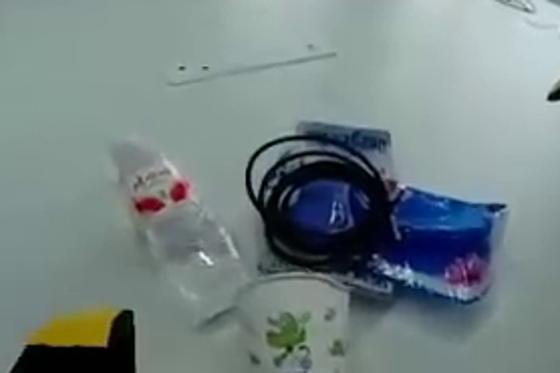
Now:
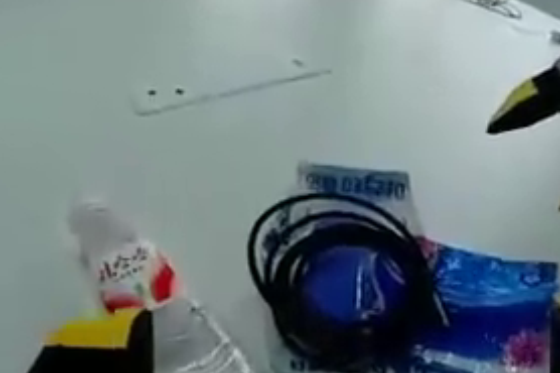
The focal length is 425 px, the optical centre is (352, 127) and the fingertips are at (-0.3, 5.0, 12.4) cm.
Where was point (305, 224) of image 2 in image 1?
[294, 159]
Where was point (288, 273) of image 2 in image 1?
[279, 196]
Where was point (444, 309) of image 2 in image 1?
[398, 227]
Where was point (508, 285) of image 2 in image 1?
[460, 218]
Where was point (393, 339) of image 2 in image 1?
[355, 249]
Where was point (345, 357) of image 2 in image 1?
[316, 260]
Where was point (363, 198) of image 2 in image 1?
[346, 145]
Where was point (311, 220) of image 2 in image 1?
[299, 156]
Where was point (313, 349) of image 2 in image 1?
[291, 252]
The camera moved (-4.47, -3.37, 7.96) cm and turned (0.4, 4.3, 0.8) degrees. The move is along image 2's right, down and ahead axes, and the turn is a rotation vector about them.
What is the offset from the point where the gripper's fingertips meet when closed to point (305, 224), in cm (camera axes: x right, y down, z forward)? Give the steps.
In image 1: (294, 159)
Lens distortion: small
With the camera's turn undone = (294, 159) rotated by (-0.4, -4.3, -0.8) degrees = (262, 163)
Disparity in y = 163 - 224 = -61 px
Pixels from centre = 163 - 127 = 36 px
Depth = (focal length × move down - pixels from centre × move ahead) / disparity = (425 × (-3.37) - 36 × 7.96) / (-61) = (-1432.25 - 286.56) / (-61) = -1718.81 / (-61) = 28.2 cm
Right of the camera ≈ -3.2 cm
Down from the camera ≈ 6.6 cm
From the fingertips = (right, down, depth) - fingertips = (-3.2, 6.6, 28.2) - (-0.3, 5.0, 12.4) = (-2.9, 1.6, 15.8) cm
Is that point where the fingertips would close? no
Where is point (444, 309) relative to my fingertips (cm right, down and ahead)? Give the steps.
In image 1: (398, 227)
Lens distortion: too large to triangulate
Estimated depth ≈ 24.9 cm
Right of the camera ≈ 5.9 cm
Down from the camera ≈ 11.6 cm
From the fingertips = (right, down, depth) - fingertips = (5.9, 11.6, 24.9) - (-0.3, 5.0, 12.4) = (6.2, 6.6, 12.5) cm
Is that point where the fingertips would close? no
